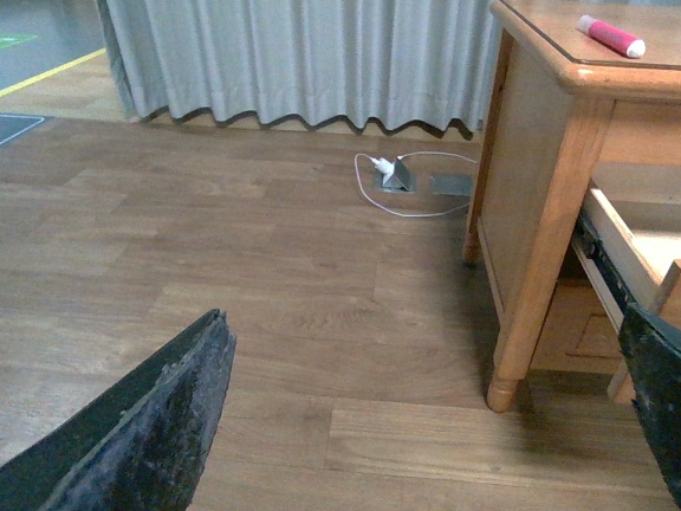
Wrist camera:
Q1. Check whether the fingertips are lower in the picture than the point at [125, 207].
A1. Yes.

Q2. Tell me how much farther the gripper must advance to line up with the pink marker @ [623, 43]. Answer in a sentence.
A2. The forward distance from the fingertips along the gripper's pointing direction to the pink marker @ [623, 43] is 0.358 metres.

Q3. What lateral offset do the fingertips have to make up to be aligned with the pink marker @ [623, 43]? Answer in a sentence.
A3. The lateral move that lines the hand up with the pink marker @ [623, 43] is 0.209 metres right.

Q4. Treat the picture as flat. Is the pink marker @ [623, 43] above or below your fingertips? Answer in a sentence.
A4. In the picture, the pink marker @ [623, 43] is above the fingertips.

